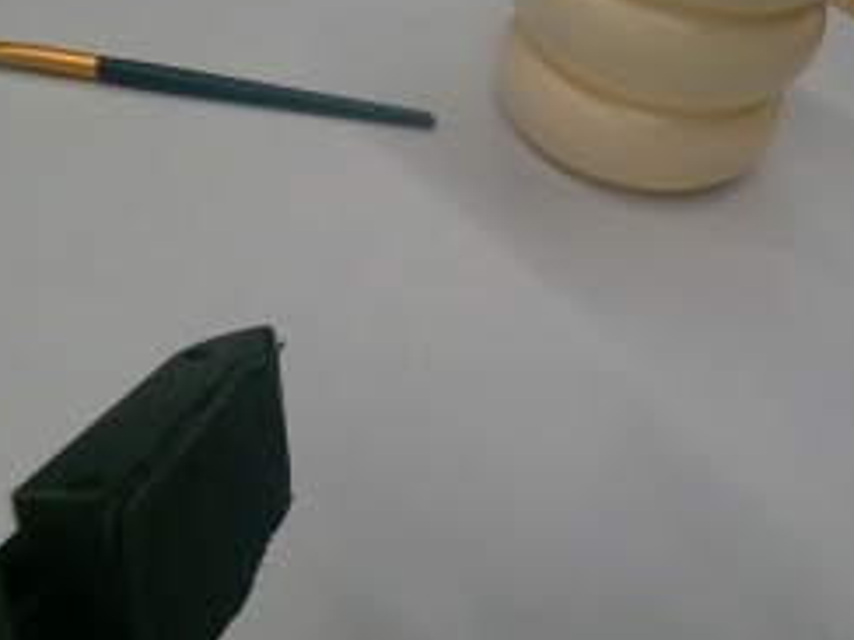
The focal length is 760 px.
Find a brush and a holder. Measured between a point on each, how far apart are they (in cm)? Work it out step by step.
Brush: pixel (208, 85), depth ≈ 24.9 cm
Holder: pixel (684, 36), depth ≈ 21.2 cm
Difference across the image ≈ 14.8 cm
Depth difference = 24.9 - 21.2 = 3.7 cm
Distance = √(difference across the image² + depth difference²) = √(14.8² + 3.7²) = 15.3 cm
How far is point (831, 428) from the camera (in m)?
0.208
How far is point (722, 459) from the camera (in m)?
0.195
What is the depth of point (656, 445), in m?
0.194
